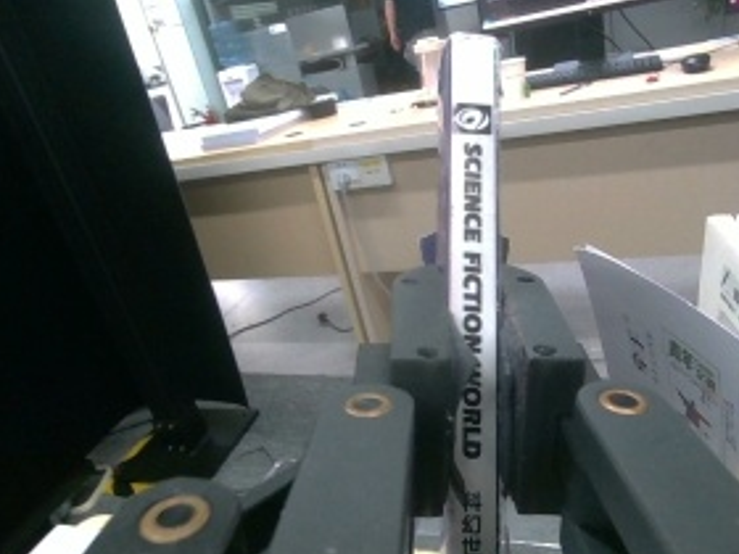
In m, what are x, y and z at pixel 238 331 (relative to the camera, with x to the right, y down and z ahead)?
(-0.499, 0.209, 2.260)

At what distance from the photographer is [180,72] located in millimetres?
5043

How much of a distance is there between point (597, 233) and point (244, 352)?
4.237ft

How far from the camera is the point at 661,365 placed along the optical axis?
0.172 meters

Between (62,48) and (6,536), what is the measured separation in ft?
3.522

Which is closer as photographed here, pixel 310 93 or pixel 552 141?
pixel 552 141

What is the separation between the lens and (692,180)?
48.63 inches

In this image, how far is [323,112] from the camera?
1810 mm

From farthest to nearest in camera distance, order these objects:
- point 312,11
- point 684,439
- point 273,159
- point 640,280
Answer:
point 312,11 → point 273,159 → point 640,280 → point 684,439

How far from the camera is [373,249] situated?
1.642 metres

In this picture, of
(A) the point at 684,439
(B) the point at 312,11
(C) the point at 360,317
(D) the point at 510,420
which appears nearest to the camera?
(A) the point at 684,439

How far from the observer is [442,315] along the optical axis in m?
0.086

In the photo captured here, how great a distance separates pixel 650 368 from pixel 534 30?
1743 mm

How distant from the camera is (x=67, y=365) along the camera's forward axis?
1.479m

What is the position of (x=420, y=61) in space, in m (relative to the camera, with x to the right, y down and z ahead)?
(0.151, -0.624, 1.650)

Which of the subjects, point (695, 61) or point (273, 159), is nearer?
point (695, 61)

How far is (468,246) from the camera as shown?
3.54 inches

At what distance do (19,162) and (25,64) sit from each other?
22.9 centimetres

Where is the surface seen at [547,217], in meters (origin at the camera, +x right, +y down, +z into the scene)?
(0.445, -0.148, 1.400)

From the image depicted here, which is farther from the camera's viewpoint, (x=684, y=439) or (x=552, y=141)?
(x=552, y=141)

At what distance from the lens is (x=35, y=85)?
1.235 meters

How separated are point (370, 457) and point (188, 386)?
1.590 metres

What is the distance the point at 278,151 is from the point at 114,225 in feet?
1.483
